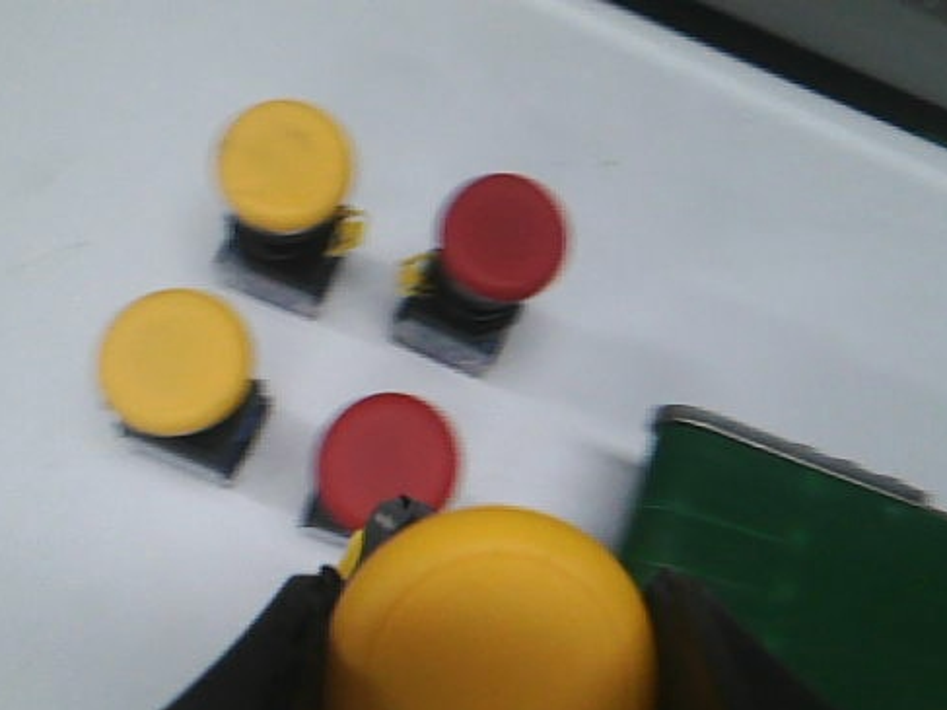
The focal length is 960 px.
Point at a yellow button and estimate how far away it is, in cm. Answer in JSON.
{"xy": [174, 351], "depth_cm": 24.3}
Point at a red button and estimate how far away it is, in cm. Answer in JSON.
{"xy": [502, 228], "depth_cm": 26.9}
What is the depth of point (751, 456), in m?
0.271
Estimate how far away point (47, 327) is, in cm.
31.2
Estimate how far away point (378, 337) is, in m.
0.334
